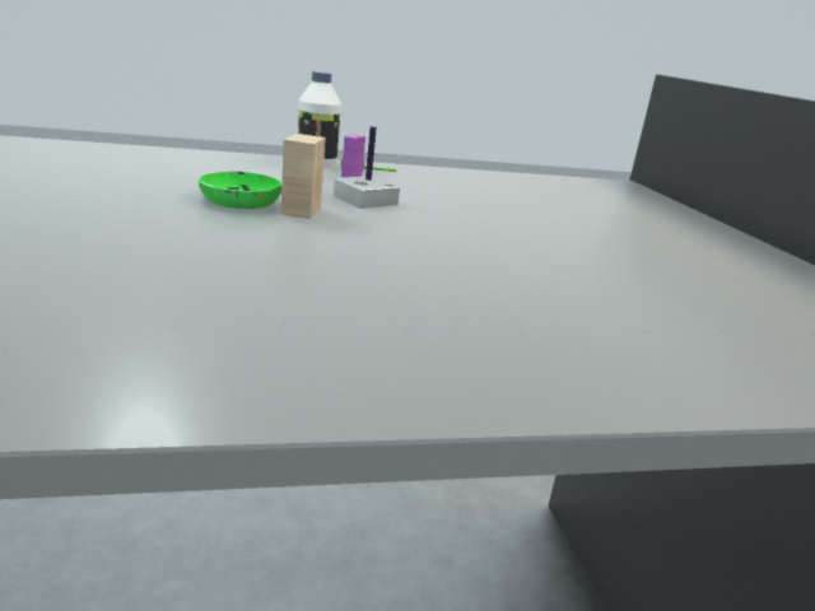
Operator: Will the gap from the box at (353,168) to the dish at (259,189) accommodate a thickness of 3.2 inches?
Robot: Yes.
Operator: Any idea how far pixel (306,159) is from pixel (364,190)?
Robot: 4.1 inches.
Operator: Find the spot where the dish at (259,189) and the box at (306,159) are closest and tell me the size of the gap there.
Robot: 0.4 inches.
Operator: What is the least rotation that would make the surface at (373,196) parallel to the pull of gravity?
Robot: 1 deg.
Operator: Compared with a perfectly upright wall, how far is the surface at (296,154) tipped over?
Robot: 0 deg.
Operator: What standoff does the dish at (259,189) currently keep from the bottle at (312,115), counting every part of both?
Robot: 7.1 inches.
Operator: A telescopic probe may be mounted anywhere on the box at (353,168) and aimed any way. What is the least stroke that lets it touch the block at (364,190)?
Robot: 3.0 inches.
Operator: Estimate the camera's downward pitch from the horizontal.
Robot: 23 deg.
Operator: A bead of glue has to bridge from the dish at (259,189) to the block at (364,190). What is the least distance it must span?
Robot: 3.0 inches.
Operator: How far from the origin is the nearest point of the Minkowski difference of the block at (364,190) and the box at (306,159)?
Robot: 2.0 inches.
